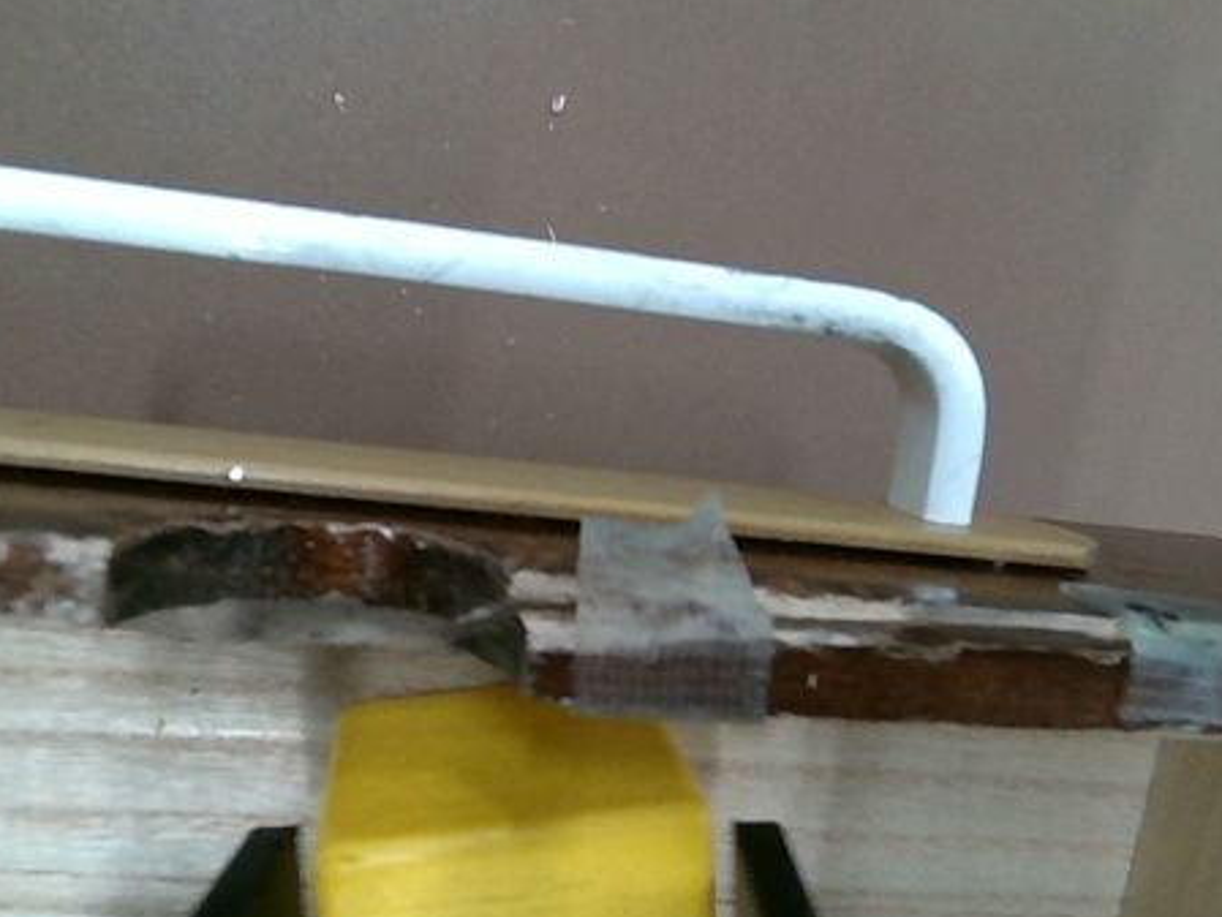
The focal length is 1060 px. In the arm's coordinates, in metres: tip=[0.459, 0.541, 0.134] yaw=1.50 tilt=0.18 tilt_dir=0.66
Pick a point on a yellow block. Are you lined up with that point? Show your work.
Yellow block: at (515, 847)
Going straight down, the gripper lands at: (517, 866)
Gap right in the picture ≈ -0.002 m
Gap up in the picture ≈ 0.027 m
Picture right, in the arm's axes = (cos(yaw), sin(yaw)) = (cos(1.50), sin(1.50)) = (0.071, 0.997)
Picture up, in the arm's axes = (-sin(yaw), cos(yaw)) = (-0.997, 0.071)
Move = gap right · picture right + gap up · picture up = -0.002 · (0.071, 0.997) + 0.027 · (-0.997, 0.071) = (-0.027, 0.000) m
New position = tip + move = (0.459, 0.541) + (-0.027, 0.000) = (0.432, 0.541) m
Length of the move = √((-0.027)² + 0.000²) = 0.027 m
Lined up (within 0.02 m)? 0.027 ≥ 0.02, so no
